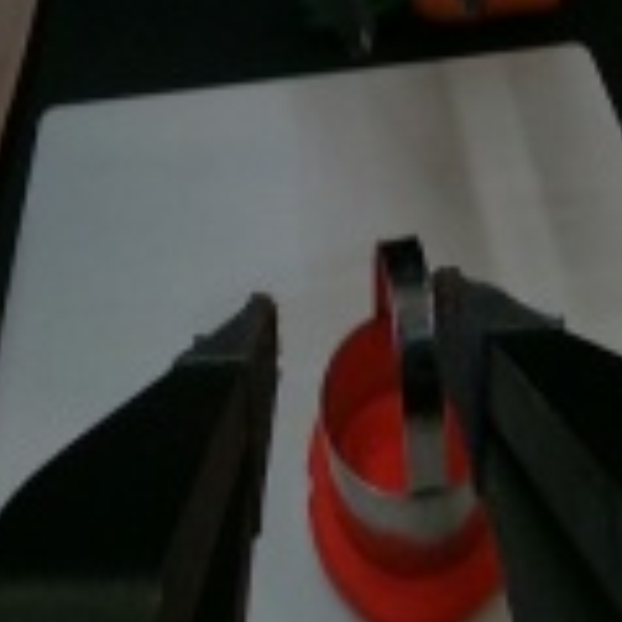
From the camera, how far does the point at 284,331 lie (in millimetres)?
319

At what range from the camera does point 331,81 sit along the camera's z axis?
1.287 ft

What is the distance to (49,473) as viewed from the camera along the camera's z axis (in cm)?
9.0

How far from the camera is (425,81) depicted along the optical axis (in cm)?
38.8

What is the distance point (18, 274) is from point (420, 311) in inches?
7.94

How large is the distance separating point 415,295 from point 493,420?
0.095m

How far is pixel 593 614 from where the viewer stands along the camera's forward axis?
106 mm

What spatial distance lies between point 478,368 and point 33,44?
0.366 m

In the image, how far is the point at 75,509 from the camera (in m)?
0.084

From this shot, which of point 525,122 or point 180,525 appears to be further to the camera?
point 525,122

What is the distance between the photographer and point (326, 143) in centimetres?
37.1

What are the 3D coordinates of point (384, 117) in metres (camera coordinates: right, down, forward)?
(0.034, -0.068, 0.377)

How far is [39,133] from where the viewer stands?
1.274 ft

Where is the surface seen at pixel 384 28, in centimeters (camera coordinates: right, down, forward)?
(3.8, -10.9, 41.2)

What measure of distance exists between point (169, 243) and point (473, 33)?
0.176 m

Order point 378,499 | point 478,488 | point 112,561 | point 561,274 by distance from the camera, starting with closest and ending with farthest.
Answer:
point 112,561 < point 478,488 < point 378,499 < point 561,274

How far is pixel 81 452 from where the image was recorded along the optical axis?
0.094m

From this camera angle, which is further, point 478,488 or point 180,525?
point 478,488

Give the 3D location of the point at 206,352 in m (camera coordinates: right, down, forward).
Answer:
(-0.015, 0.004, 0.120)

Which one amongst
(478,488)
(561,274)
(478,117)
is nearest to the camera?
(478,488)

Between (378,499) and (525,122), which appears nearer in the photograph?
(378,499)

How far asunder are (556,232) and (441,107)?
76 millimetres
